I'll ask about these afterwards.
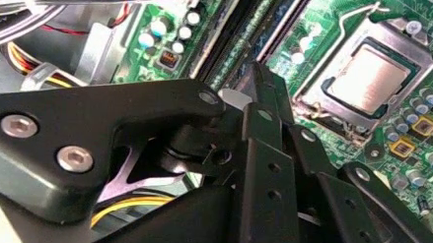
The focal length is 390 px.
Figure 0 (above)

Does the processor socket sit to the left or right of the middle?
right
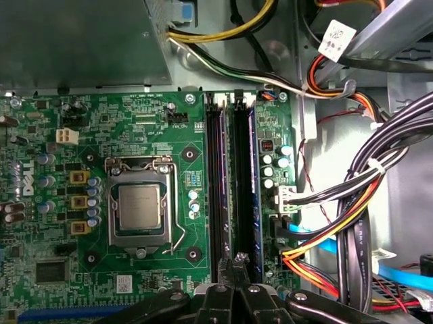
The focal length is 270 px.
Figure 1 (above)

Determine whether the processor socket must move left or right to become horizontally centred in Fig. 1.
right
